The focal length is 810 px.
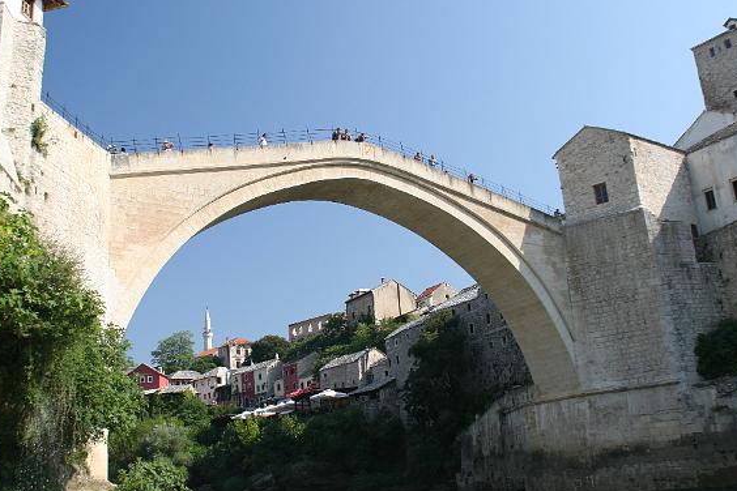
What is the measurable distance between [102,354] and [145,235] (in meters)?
3.53

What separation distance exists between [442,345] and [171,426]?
13530 mm

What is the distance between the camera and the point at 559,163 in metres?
23.3

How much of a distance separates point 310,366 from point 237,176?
41.1m

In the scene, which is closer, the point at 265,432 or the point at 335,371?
the point at 265,432

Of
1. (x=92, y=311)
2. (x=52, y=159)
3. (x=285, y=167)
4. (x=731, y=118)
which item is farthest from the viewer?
(x=731, y=118)

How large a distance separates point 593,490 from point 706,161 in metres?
9.68

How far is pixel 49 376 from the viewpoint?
10.5 meters

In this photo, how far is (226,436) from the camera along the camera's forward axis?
40.6 meters

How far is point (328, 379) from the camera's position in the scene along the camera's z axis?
47.8 m

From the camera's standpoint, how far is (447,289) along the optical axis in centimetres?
6245

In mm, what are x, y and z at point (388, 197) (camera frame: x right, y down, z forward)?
(509, -1207, 20436)

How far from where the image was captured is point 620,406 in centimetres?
2049

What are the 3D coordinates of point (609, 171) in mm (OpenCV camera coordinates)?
(6573, -2018, 22210)

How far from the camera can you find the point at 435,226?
2160 cm

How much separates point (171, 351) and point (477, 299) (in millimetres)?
49556

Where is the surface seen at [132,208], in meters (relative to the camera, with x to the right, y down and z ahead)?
(-4.48, -0.71, 15.24)

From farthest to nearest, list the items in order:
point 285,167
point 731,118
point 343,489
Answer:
1. point 343,489
2. point 731,118
3. point 285,167

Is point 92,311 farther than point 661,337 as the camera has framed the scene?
No

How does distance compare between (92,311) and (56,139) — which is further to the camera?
(56,139)

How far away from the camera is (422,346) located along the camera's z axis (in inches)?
1331

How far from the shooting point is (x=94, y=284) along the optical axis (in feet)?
45.2

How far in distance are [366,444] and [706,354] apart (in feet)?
62.8
